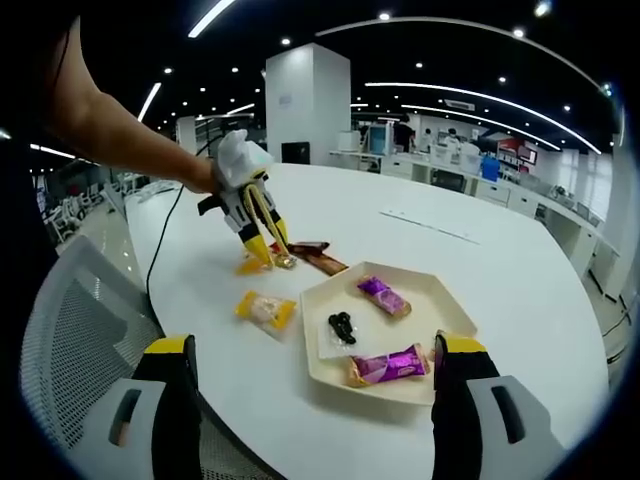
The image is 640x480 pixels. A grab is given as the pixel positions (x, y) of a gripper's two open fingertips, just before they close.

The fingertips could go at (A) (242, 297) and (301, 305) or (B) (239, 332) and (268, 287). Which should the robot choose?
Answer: B

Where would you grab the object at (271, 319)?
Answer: [[251, 325], [277, 295]]

